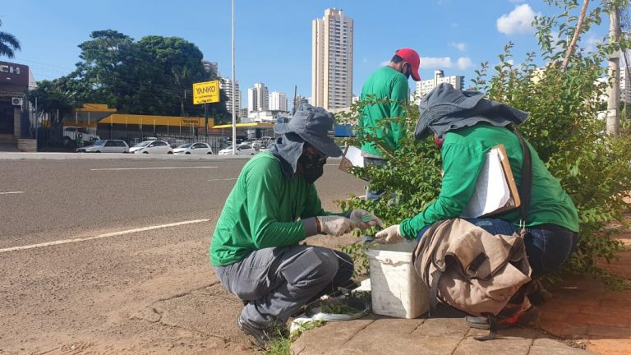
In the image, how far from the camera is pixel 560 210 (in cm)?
256

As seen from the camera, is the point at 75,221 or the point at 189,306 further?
the point at 75,221

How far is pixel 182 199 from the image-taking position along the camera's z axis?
9.52 m

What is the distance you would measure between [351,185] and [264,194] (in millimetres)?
10172

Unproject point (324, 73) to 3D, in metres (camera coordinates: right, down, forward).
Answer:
(1.01, -12.23, 62.09)

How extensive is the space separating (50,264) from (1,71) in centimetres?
3618

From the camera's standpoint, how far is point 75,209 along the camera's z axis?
809 cm

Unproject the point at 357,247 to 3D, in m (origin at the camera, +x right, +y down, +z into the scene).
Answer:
(0.29, 0.49, 3.65)

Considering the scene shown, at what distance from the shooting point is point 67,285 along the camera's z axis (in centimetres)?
430

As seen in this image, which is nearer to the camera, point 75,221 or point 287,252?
point 287,252

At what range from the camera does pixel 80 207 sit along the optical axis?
327 inches

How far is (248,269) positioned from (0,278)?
108 inches

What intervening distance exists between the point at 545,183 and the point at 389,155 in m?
1.24

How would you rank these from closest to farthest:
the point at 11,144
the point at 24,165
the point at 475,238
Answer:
the point at 475,238 → the point at 24,165 → the point at 11,144

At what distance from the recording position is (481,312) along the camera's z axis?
8.25 feet

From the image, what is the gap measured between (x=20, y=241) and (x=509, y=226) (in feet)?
17.9

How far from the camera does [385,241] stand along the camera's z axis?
284 cm

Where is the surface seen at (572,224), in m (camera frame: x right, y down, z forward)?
(1.26, 0.23, 2.59)

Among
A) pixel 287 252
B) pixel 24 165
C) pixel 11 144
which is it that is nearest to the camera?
pixel 287 252

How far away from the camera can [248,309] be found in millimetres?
3096

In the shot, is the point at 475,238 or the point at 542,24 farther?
the point at 542,24

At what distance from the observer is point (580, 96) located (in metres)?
3.45

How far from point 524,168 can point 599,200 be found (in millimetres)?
1051
